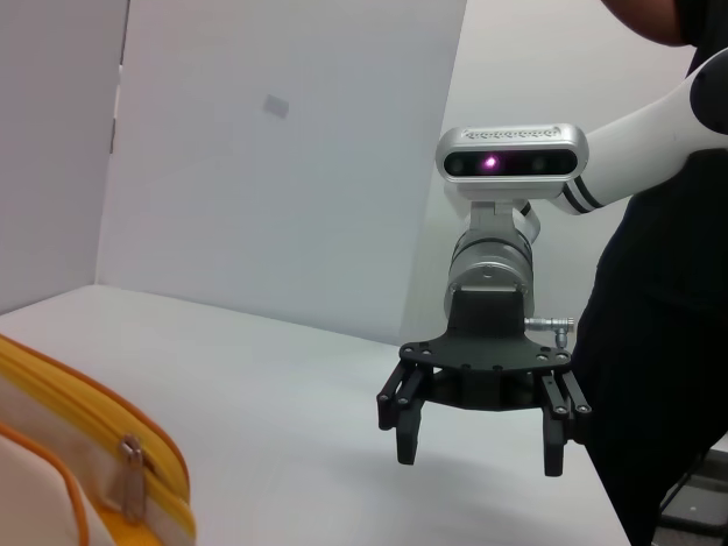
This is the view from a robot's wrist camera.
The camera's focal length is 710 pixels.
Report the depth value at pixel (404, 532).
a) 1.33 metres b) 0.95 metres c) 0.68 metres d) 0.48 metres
d)
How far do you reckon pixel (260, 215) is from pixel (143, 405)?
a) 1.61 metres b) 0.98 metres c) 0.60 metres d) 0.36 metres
d)
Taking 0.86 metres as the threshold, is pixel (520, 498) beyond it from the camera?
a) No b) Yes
a)
